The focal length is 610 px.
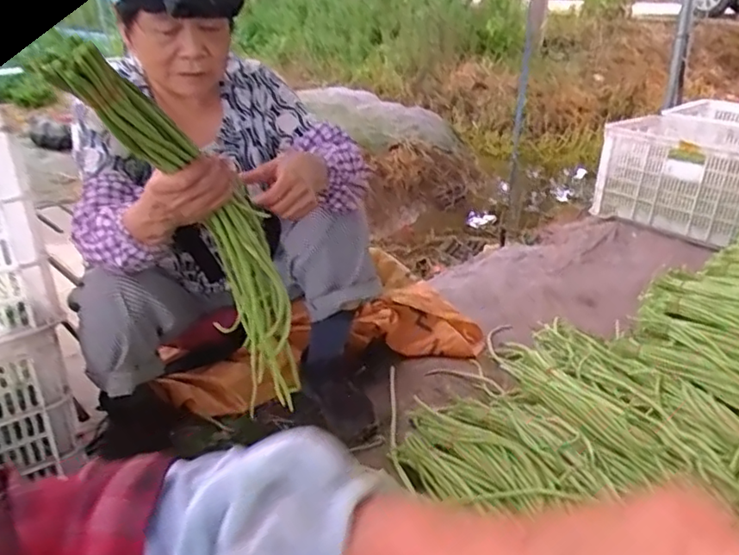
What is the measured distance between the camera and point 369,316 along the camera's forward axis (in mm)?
1306

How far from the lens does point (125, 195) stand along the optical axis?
92.1 centimetres

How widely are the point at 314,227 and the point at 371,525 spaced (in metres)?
0.83

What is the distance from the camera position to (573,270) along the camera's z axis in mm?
1775

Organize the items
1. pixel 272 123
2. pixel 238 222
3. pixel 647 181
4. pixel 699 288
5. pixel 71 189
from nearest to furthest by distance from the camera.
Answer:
pixel 238 222 < pixel 272 123 < pixel 699 288 < pixel 647 181 < pixel 71 189

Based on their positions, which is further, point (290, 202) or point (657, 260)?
point (657, 260)

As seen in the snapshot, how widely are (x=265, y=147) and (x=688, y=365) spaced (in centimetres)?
90.8

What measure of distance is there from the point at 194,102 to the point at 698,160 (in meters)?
1.60

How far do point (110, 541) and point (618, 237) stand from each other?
2024mm

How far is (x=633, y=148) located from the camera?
213.0cm

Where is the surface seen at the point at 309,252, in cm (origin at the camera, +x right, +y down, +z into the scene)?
(-10.8, -4.4, 109.3)

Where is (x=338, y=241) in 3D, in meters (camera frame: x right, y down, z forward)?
(-0.055, -0.064, 1.093)

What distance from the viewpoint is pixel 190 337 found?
1240mm

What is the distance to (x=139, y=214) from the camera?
2.465ft

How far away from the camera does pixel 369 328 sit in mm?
1307

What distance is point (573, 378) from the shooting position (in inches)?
46.37

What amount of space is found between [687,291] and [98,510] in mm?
1258

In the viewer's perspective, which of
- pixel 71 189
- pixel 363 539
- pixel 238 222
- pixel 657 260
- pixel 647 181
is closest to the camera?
pixel 363 539

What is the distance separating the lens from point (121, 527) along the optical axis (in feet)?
0.84

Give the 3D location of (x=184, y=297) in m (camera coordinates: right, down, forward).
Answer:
(-0.324, 0.035, 1.065)

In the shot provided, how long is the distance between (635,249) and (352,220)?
117.2 cm

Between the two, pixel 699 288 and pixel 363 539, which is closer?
pixel 363 539

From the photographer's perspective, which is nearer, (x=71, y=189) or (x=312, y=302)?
(x=312, y=302)
